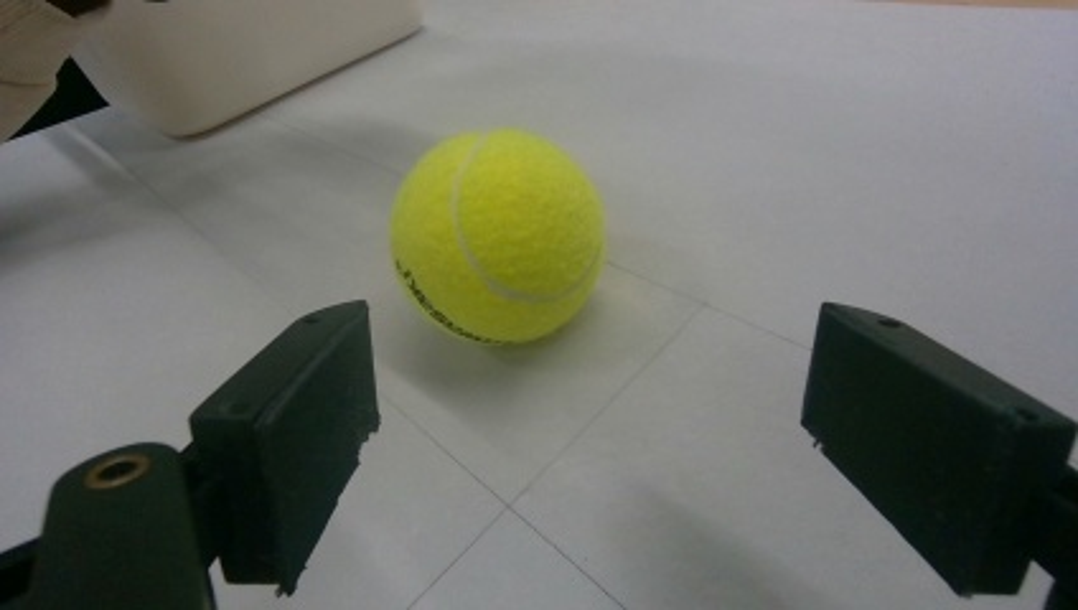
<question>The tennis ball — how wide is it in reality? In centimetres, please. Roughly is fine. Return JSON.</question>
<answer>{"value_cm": 6}</answer>
